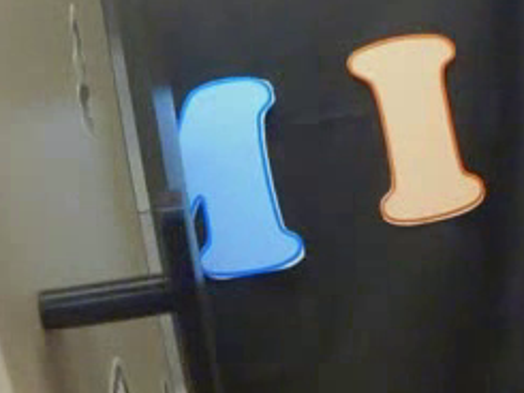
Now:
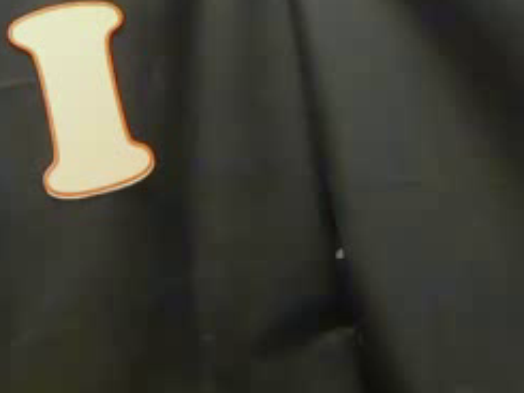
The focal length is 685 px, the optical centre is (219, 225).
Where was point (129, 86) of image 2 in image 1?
[462, 119]
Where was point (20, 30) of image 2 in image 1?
[359, 62]
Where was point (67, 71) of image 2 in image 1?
[404, 102]
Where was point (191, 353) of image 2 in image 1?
[500, 375]
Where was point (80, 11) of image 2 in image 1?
[414, 43]
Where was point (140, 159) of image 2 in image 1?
[471, 189]
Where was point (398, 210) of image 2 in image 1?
out of view
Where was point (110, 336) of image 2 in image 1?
[428, 354]
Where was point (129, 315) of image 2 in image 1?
[448, 335]
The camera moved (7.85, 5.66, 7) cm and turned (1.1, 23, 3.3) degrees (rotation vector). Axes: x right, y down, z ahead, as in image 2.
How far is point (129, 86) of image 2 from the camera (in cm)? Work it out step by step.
Match in image 1: (462, 119)
Lens distortion: too large to triangulate
Depth by eye ≈ 99.2 cm
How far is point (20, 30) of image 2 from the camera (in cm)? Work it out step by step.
Match in image 1: (359, 62)
Lens distortion: too large to triangulate
Depth by eye ≈ 90.8 cm
